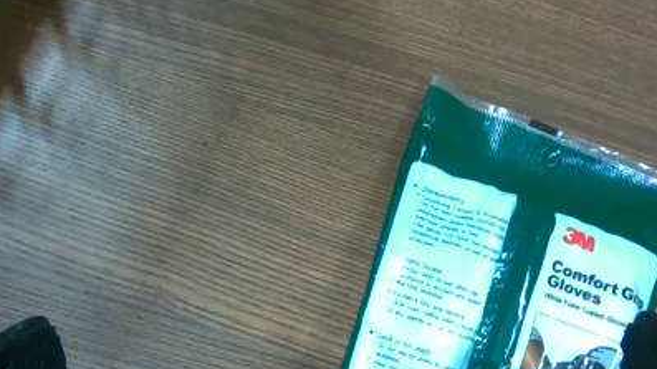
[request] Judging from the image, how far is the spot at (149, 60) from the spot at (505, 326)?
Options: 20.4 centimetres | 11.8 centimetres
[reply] 20.4 centimetres
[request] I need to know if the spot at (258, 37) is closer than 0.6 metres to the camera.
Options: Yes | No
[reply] Yes
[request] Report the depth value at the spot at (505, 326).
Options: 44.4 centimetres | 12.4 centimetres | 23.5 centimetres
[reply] 23.5 centimetres
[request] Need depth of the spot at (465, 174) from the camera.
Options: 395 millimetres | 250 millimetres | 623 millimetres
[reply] 250 millimetres
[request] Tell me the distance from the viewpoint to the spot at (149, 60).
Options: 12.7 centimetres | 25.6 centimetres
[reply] 25.6 centimetres
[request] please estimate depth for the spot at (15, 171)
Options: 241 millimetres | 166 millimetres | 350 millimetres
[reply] 241 millimetres
